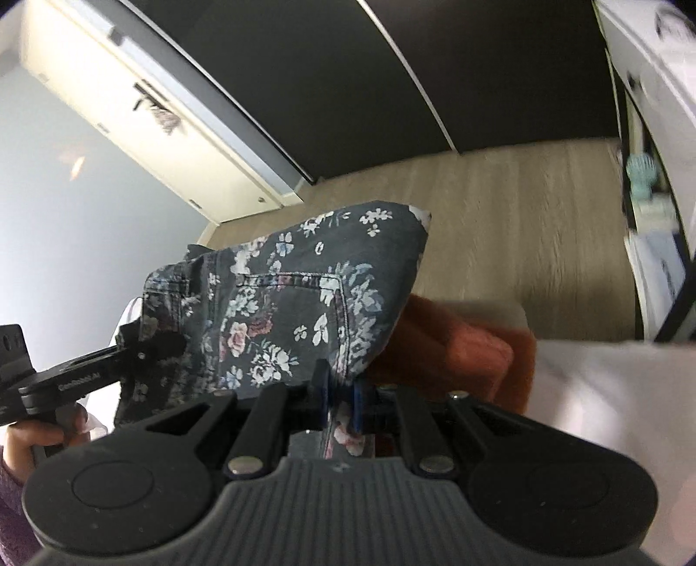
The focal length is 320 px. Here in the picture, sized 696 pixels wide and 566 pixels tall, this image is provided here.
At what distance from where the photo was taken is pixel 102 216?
1580mm

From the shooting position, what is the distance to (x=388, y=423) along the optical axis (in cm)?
8.9

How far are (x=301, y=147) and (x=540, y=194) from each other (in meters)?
1.01

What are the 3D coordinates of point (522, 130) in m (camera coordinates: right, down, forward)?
(0.648, -0.584, 0.934)

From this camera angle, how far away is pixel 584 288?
2.244ft

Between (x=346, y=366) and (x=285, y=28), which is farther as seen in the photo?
(x=285, y=28)

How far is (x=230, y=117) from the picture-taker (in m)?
1.21

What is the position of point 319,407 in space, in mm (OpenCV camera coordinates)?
(-6, 33, 92)

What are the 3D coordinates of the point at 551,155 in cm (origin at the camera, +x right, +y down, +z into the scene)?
(74.9, -49.6, 91.5)

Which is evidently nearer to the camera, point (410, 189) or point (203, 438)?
point (203, 438)

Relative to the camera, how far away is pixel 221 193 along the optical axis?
174.5 centimetres

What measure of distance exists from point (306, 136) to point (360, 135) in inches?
9.55

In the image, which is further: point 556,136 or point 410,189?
point 410,189

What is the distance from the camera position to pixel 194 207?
202.0 centimetres

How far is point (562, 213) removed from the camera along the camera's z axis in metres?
0.80

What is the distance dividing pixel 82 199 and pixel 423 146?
6.258 ft

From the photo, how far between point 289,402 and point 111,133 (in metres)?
2.14

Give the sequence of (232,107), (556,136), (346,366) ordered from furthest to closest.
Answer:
(232,107) > (556,136) > (346,366)

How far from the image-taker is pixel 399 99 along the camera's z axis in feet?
3.26

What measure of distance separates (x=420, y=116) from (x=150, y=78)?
114.1 centimetres

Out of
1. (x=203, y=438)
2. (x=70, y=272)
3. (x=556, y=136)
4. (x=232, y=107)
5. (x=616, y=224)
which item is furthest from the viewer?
(x=70, y=272)

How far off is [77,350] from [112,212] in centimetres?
88.3

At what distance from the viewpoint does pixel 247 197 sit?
67.34 inches
